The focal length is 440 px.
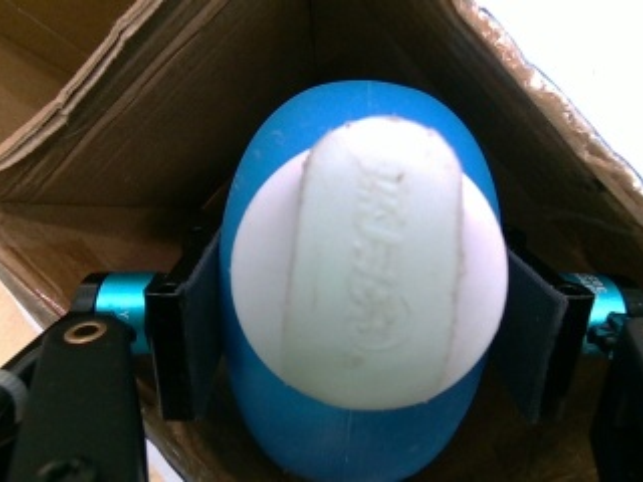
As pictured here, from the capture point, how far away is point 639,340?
0.219 feet

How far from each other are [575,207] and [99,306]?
0.097 metres

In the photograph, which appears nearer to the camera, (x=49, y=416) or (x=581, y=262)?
(x=49, y=416)

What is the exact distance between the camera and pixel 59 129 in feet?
0.280

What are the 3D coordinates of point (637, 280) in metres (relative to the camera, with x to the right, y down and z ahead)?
(0.055, 0.007, 0.076)

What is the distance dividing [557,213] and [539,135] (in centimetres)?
2.6

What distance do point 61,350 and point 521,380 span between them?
0.269 feet

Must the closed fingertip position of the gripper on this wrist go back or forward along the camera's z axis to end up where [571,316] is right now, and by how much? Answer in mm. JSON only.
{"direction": "back", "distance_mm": 38}

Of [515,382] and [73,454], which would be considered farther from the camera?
[515,382]

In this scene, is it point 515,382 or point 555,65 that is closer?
point 515,382

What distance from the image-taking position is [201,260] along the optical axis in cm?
8.5

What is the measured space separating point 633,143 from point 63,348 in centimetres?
27.3

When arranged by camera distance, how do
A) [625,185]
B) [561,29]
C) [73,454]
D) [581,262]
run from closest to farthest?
[73,454] < [625,185] < [581,262] < [561,29]

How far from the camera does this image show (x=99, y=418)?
0.053m

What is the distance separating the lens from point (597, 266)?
0.286 ft

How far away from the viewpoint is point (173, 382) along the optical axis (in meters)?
0.078

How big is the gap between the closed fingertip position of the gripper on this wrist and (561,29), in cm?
20.8

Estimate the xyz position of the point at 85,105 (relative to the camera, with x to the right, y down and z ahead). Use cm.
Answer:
(-4.7, -2.7, 8.6)

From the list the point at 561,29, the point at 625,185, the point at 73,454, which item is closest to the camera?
the point at 73,454

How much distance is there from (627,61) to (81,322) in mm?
279

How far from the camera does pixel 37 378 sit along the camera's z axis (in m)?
0.059

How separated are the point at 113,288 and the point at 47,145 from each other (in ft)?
0.114

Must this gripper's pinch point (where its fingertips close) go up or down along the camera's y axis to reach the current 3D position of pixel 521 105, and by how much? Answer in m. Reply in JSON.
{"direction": "up", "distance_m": 0.032}

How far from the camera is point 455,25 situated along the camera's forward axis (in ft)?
0.263

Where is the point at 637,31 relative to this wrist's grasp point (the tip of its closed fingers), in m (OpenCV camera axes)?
(0.159, -0.117, 0.117)

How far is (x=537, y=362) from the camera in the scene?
81 millimetres

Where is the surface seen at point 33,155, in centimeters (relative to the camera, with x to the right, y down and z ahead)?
(-5.9, -1.7, 8.7)
